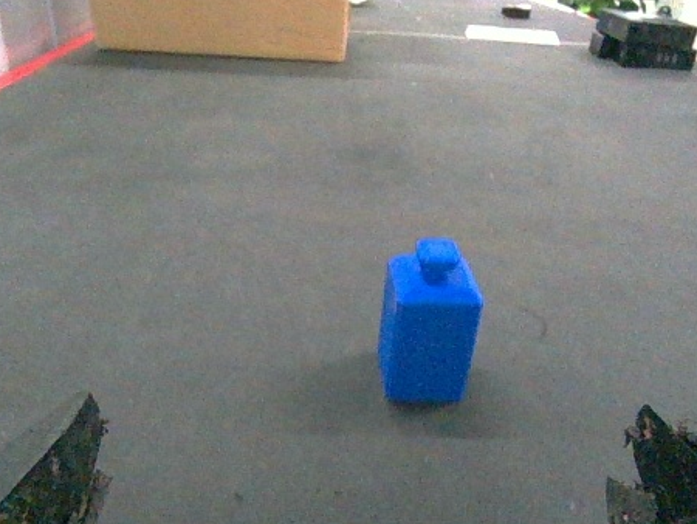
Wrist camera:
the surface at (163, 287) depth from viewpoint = 0.45 meters
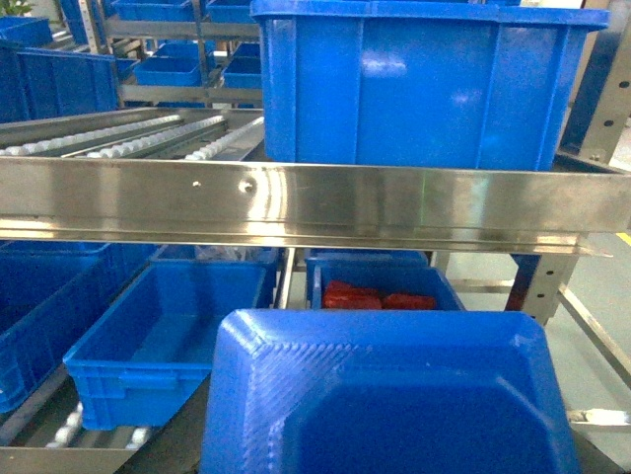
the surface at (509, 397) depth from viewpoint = 0.06 meters
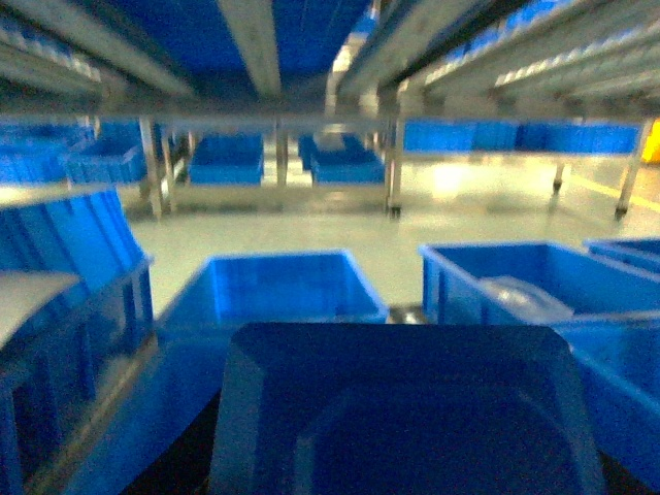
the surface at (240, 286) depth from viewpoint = 0.95 meters
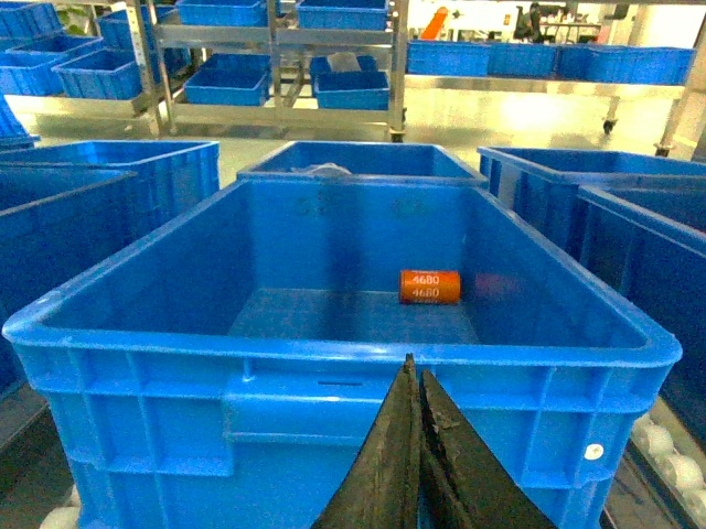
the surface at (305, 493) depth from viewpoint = 0.23 meters
